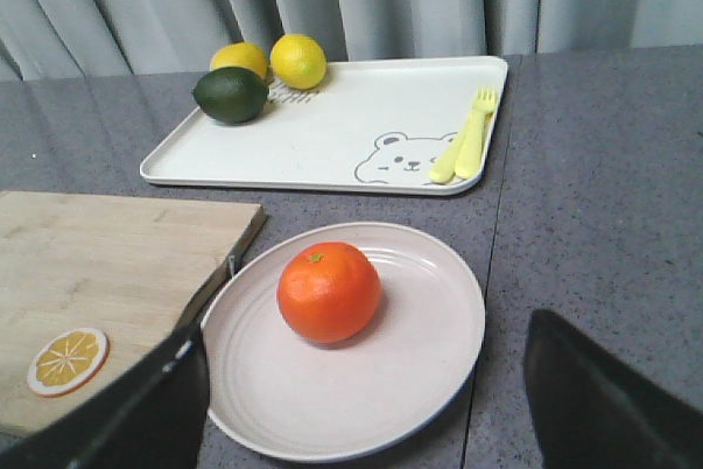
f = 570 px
Relative to where the jaws point in the wrist view, the plate at (293, 399) is 0.177 meters down.
The fingertips would draw even with the wooden cutting board at (114, 265) after a forward move of 0.347 meters.
Laterally, the wooden cutting board at (114, 265) lies away from the gripper tips by 0.218 meters to the left.
